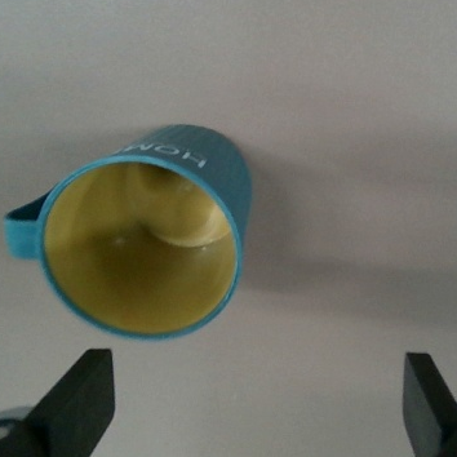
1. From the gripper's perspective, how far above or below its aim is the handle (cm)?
Up: 3.4 centimetres
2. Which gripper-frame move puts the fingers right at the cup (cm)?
Left: 8.0 centimetres, then up: 1.3 centimetres, then forward: 12.7 centimetres
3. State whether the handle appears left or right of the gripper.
Left
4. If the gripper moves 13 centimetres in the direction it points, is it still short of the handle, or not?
No
